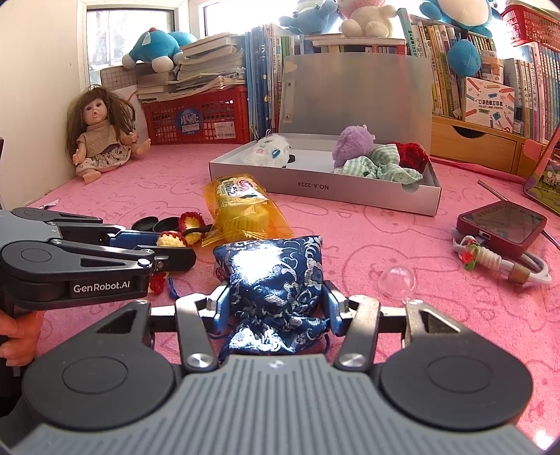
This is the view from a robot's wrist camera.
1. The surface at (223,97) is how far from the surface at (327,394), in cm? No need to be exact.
64 centimeters
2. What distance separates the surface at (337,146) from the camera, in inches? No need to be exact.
13 inches
